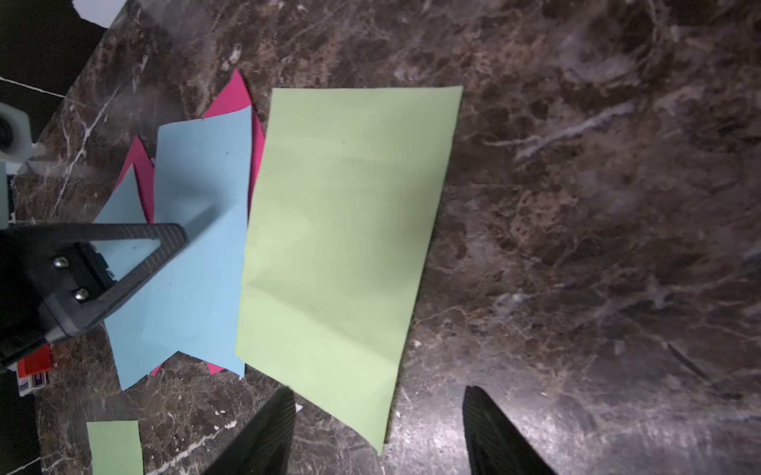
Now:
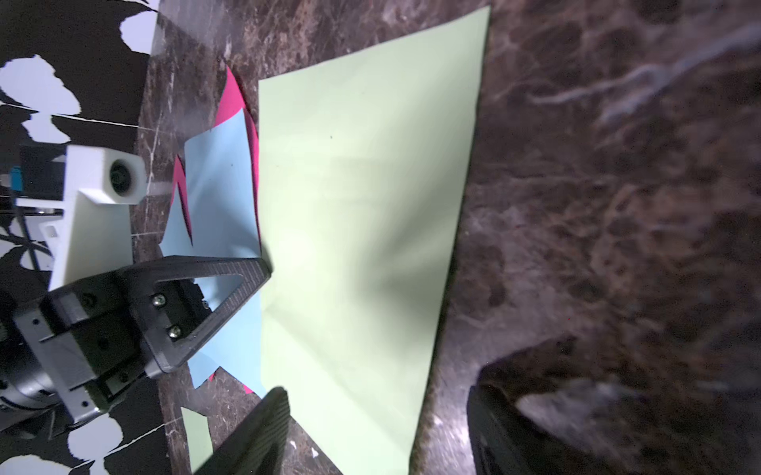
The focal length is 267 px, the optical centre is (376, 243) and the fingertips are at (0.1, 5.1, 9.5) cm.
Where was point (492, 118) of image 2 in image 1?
[462, 149]
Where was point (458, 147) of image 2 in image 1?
[440, 162]
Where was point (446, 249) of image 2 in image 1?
[429, 224]
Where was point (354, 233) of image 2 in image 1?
[356, 212]
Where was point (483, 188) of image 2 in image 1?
[455, 188]
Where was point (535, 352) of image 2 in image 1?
[481, 283]
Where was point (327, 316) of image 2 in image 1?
[324, 279]
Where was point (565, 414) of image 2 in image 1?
[497, 316]
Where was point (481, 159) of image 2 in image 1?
[455, 172]
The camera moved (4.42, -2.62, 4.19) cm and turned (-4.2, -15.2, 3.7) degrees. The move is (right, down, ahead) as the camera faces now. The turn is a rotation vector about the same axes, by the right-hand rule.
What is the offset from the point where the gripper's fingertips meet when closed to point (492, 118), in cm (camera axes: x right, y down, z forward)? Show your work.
Same point in image 1: (462, 149)
Lens distortion: small
Without the rotation = (462, 149) rotated by (4.2, 15.2, -3.7) degrees = (546, 103)
Parallax in x = 546 - 492 = 54 px
Pixels from centre = 546 - 376 = 170 px
Depth = (focal length * move right - pixels from centre * move ahead) / parallax = (267 * 4.42 - 170 * 4.19) / 54 = (1180.14 - 712.3) / 54 = 467.84 / 54 = 8.7 cm
Right of the camera ≈ 3.8 cm
Down from the camera ≈ -3.8 cm
Offset = (right, down, depth) - fingertips = (3.8, -3.8, 8.7) - (0.1, 5.1, 9.5) = (3.7, -8.9, -0.8) cm
Would the fingertips close on that exact spot? no
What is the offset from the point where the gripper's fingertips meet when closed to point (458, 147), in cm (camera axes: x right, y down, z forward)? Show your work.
Same point in image 1: (440, 162)
Lens distortion: small
Without the rotation = (440, 162) rotated by (4.2, 15.2, -3.7) degrees = (518, 123)
Parallax in x = 518 - 458 = 60 px
Pixels from centre = 518 - 376 = 142 px
Depth = (focal length * move right - pixels from centre * move ahead) / parallax = (267 * 4.42 - 142 * 4.19) / 60 = (1180.14 - 594.98) / 60 = 585.16 / 60 = 9.8 cm
Right of the camera ≈ 3.0 cm
Down from the camera ≈ -3.3 cm
Offset = (right, down, depth) - fingertips = (3.0, -3.3, 9.8) - (0.1, 5.1, 9.5) = (2.9, -8.4, 0.3) cm
Would the fingertips close on that exact spot? no
